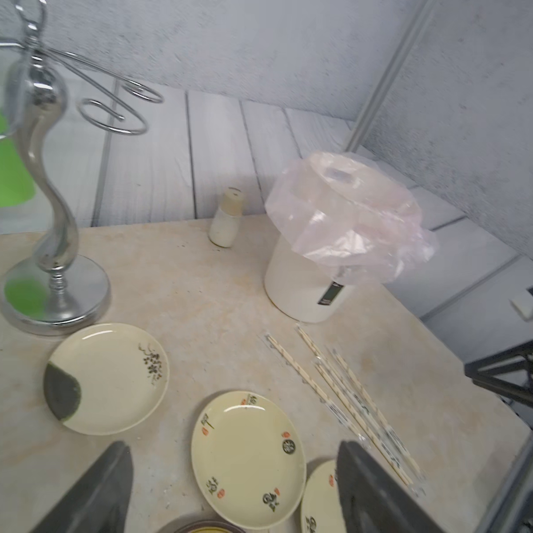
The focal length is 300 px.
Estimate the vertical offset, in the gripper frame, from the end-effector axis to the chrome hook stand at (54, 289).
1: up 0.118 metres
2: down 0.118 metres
2: down 0.118 metres
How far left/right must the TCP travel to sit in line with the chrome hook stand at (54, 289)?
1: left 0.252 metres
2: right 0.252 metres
1: left 0.252 metres
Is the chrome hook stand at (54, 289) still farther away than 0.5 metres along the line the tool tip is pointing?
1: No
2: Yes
1: No
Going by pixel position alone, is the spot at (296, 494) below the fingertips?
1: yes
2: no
1: yes
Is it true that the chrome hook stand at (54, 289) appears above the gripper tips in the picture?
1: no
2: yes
2: yes
